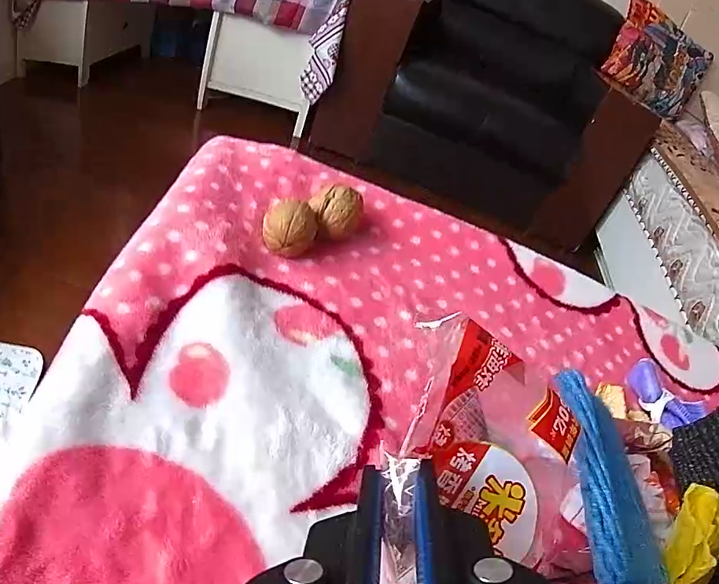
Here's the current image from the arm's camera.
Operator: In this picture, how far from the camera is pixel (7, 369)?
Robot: ~65.2 centimetres.
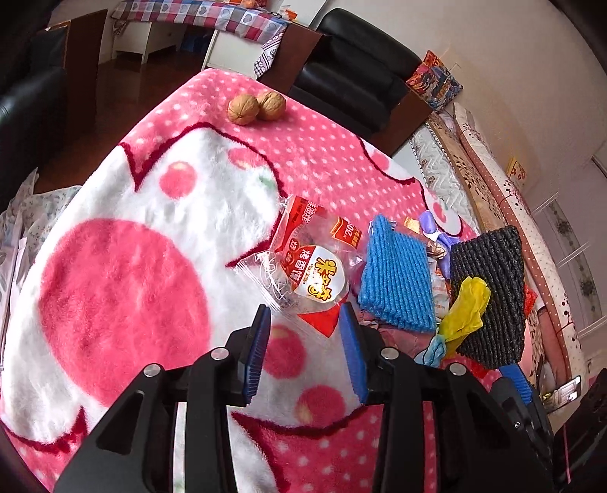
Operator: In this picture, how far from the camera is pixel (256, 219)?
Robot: ~16.3 centimetres.
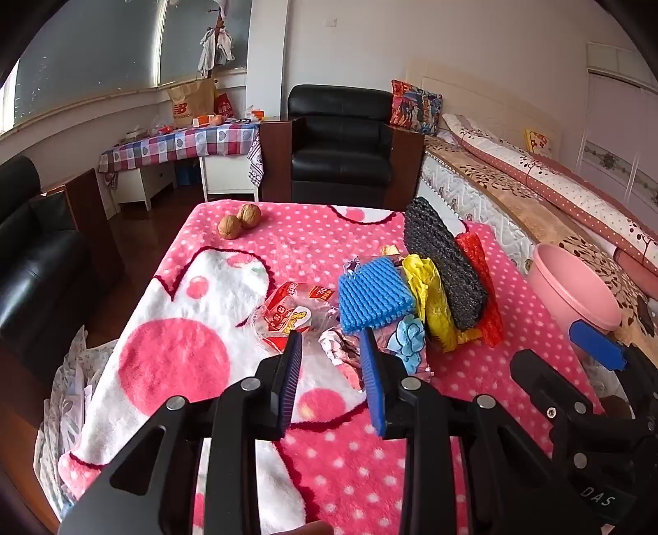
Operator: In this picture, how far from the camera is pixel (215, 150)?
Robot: ~125.0 centimetres.
